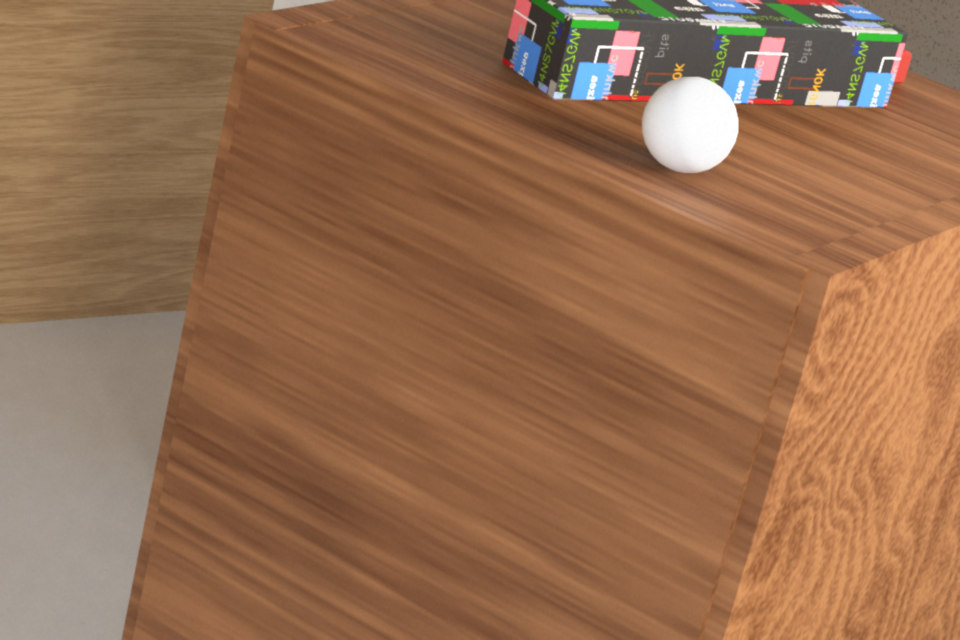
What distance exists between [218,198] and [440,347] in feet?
0.43

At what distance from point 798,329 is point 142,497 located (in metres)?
2.82

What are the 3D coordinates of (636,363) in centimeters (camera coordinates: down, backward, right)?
(1.7, -104.9, 6.2)

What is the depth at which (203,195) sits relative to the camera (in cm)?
430.4

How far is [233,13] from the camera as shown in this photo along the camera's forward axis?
13.715ft

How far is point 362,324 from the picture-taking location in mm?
1125

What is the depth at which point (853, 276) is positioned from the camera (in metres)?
1.01

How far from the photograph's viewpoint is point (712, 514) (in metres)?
1.04

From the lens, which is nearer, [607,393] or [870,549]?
[607,393]

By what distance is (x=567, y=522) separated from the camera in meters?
1.08

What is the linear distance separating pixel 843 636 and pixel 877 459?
0.10m

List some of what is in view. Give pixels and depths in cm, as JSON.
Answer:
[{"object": "box", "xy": [708, 46], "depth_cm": 115.2}]

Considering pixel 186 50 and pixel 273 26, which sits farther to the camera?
pixel 186 50

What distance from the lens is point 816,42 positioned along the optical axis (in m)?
1.18

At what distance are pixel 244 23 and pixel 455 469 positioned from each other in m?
0.21

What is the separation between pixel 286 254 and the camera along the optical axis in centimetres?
114.1

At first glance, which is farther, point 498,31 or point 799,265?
point 498,31

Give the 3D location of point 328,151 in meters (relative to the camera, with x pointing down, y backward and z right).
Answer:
(-0.071, -1.117, -0.064)
